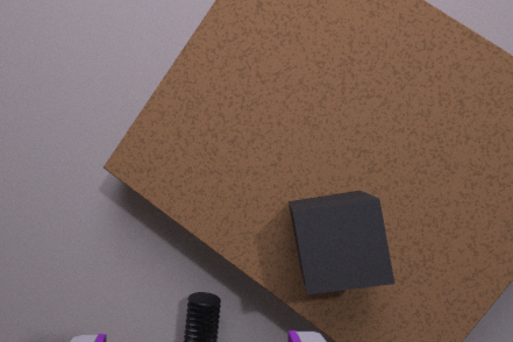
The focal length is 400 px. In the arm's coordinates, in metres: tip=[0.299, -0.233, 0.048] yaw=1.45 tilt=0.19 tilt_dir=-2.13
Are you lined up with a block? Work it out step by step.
Block: at (341, 242)
Where the gripper would land: (235, 238)
Error right in the image ≈ 0.048 m
Error up in the image ≈ 0.008 m
Image right, in the arm's axes = (cos(yaw), sin(yaw)) = (cos(1.45), sin(1.45)) = (0.121, 0.993)
Image up, in the arm's axes = (-sin(yaw), cos(yaw)) = (-0.993, 0.121)
Move = error right × image right + error up × image up = 0.048 × (0.121, 0.993) + 0.008 × (-0.993, 0.121) = (-0.002, 0.049) m
New position = tip + move = (0.299, -0.233) + (-0.002, 0.049) = (0.297, -0.184) m
Length of the move = √((-0.002)² + 0.049²) = 0.049 m
Lined up (within 0.02 m)? 0.049 ≥ 0.02, so no
